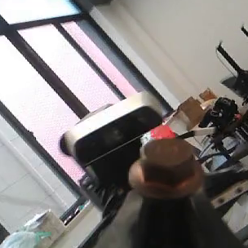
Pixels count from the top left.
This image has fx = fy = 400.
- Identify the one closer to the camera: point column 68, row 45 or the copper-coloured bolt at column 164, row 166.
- the copper-coloured bolt at column 164, row 166
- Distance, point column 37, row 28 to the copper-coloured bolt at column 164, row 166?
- 4.28 m
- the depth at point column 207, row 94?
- 4.99 m
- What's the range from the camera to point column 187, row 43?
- 4.89 m
